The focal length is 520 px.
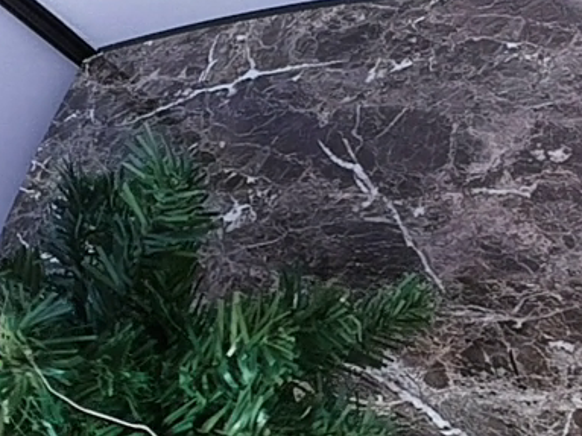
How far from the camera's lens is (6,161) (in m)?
0.688

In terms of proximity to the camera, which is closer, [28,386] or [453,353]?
[28,386]

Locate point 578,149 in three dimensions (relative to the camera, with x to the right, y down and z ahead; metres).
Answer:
(0.200, -0.050, 0.324)

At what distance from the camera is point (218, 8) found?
0.616 metres

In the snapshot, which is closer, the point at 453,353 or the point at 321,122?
the point at 453,353

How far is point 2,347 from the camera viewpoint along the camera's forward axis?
13.7cm

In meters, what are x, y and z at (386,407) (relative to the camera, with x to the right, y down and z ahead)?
(0.063, 0.119, 0.311)

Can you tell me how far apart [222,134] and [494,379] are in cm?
33.1

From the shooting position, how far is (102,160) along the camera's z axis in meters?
0.579

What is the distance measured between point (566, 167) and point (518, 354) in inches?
5.14

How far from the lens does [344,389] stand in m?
0.329

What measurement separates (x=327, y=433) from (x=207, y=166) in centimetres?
35.6

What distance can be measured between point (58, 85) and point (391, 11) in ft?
1.804

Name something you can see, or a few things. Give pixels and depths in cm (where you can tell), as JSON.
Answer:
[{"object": "branches", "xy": [108, 379], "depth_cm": 15.3}, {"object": "thin pale wire", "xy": [101, 417]}]

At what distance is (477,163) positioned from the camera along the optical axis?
35.8 cm

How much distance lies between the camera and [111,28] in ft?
2.333

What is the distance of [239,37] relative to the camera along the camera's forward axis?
0.555m

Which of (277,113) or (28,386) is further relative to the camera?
(277,113)
